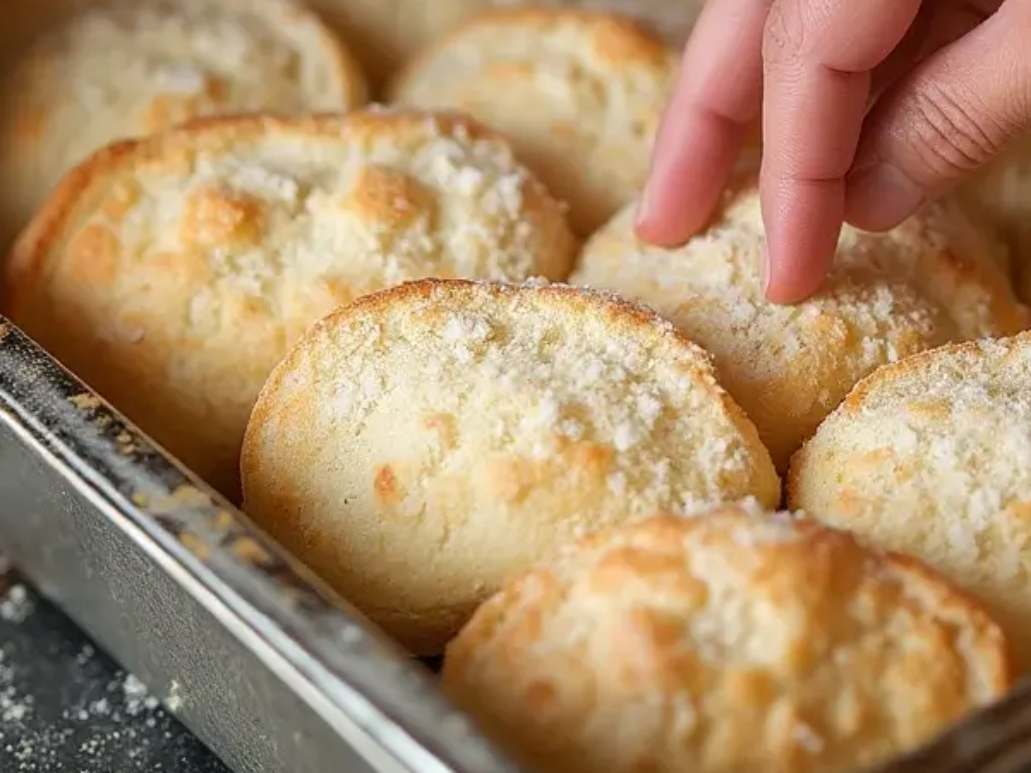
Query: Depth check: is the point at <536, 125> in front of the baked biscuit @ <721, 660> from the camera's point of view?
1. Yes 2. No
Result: 2.
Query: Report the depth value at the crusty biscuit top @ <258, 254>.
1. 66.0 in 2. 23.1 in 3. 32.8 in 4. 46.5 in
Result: 2.
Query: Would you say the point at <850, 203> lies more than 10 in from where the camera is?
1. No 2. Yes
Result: 2.
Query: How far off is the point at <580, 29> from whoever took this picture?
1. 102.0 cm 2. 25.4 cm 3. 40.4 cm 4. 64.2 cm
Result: 4.
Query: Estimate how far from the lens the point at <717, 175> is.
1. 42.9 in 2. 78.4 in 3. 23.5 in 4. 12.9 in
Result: 3.
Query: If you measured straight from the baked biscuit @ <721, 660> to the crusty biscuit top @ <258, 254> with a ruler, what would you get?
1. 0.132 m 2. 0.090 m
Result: 1.
